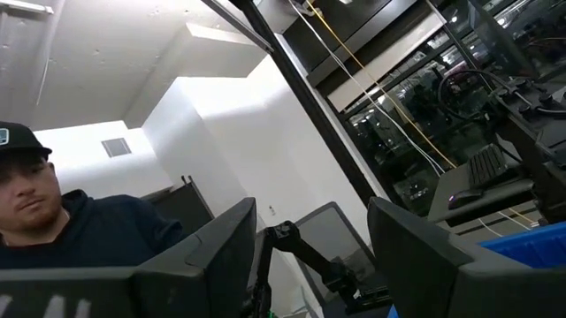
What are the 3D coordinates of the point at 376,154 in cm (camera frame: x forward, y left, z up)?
(367.3, -111.0, 7.2)

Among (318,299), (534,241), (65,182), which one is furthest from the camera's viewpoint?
(65,182)

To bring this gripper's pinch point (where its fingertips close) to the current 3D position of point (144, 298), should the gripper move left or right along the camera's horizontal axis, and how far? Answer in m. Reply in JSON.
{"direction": "left", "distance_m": 0.029}

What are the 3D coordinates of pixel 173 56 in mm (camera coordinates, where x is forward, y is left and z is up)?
(2934, 1182, 1063)

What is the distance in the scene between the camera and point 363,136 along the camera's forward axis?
3.69 metres

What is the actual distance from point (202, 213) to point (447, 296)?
2.36 metres

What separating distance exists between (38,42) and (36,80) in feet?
1.38

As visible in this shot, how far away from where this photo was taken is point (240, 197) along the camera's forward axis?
10.647 ft

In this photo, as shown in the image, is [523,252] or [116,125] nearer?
[523,252]

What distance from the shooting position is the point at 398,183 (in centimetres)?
364.1

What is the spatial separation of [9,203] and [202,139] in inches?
108.65

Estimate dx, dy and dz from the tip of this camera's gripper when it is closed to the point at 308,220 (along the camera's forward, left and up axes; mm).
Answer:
(1966, -127, -418)

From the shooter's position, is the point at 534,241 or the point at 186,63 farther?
the point at 186,63

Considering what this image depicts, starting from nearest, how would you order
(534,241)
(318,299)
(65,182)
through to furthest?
(534,241) → (318,299) → (65,182)

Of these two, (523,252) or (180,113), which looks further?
(180,113)

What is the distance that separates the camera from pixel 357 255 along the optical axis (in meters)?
2.06

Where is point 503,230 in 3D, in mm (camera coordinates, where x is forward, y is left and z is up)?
(877, -659, -217)

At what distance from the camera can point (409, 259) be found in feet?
0.25

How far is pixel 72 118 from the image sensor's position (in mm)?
3013

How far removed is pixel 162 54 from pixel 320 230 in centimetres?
235.3

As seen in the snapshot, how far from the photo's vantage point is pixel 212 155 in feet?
10.82

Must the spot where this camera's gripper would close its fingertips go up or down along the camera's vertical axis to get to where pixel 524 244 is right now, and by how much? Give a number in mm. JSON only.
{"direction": "down", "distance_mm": 107}

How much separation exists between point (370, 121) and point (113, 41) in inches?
111.97

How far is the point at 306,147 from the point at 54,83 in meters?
2.53

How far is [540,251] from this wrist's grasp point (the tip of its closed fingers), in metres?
0.48

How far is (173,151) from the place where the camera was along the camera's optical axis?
138.40 inches

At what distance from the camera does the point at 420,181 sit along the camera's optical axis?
3569 mm
